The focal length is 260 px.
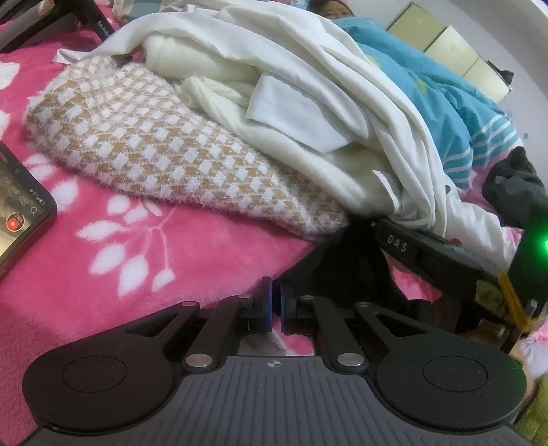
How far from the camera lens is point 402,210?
19.2 cm

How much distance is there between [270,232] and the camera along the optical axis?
18.8 centimetres

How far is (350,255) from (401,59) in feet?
1.617

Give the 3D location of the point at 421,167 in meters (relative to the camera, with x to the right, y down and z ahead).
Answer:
(0.120, -0.048, 0.182)

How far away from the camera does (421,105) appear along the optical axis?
13.75 inches

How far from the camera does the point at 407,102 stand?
0.183 m

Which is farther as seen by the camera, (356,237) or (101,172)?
(356,237)

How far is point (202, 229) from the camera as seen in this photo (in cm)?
14.4

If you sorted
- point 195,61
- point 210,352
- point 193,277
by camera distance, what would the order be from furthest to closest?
1. point 195,61
2. point 193,277
3. point 210,352

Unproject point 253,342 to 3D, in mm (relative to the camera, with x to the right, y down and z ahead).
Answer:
(-11, 57, 118)

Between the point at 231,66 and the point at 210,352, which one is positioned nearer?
the point at 210,352

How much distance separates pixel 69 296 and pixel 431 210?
0.249m

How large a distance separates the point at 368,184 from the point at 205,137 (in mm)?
129

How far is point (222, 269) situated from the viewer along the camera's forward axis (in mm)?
136

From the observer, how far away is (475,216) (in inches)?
11.19

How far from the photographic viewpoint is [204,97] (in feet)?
0.514

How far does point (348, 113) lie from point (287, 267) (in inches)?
4.91

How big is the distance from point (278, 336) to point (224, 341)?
0.215 ft

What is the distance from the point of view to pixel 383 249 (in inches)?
7.85

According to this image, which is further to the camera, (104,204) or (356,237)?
(356,237)

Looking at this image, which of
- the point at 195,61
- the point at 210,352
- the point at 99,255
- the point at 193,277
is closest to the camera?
the point at 210,352

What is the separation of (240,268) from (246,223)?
0.129 feet

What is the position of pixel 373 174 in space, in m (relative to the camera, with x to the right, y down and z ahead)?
(0.080, -0.043, 0.196)
